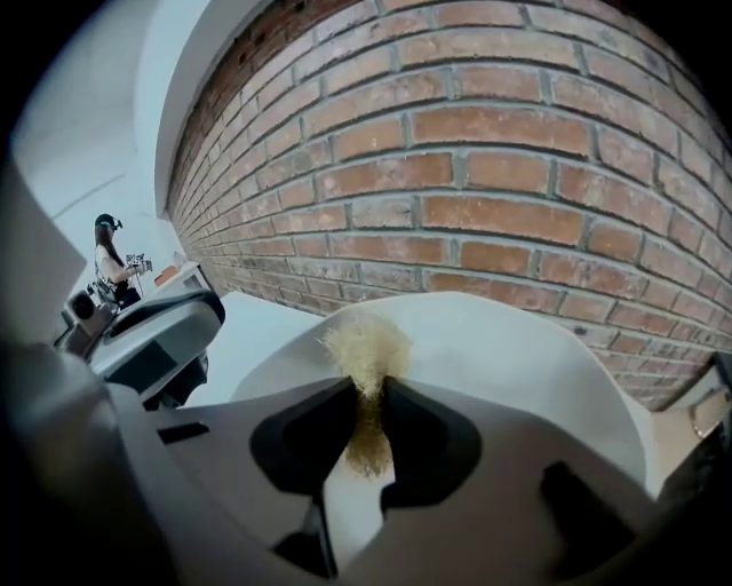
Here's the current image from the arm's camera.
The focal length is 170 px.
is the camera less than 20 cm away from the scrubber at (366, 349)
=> yes
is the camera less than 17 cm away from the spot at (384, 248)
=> no
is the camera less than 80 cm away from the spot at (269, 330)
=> yes
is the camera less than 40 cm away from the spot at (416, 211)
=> yes
